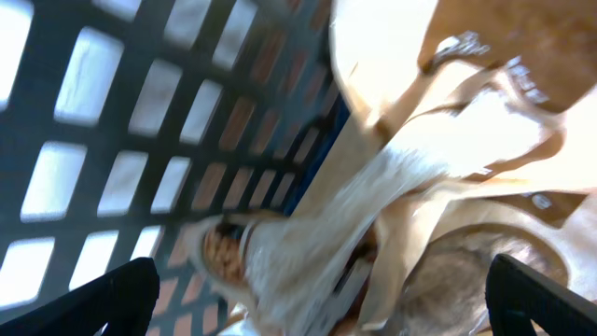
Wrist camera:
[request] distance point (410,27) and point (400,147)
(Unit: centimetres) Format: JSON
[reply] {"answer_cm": 5.4}
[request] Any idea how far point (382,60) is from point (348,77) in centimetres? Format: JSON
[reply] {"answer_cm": 1.7}
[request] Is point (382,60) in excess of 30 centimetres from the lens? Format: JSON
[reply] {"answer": false}
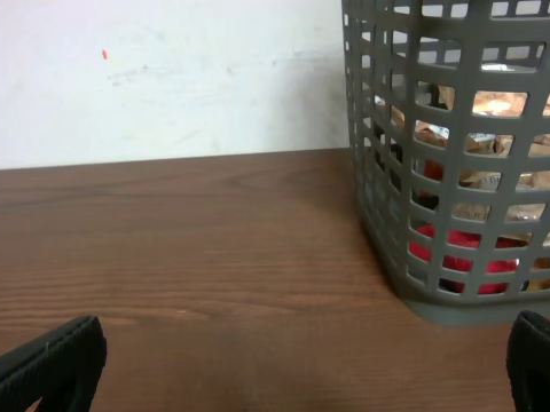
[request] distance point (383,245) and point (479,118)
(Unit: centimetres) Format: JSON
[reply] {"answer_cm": 16.4}
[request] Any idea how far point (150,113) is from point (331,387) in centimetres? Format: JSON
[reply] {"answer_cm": 48.4}
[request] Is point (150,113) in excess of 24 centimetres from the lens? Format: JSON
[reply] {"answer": true}
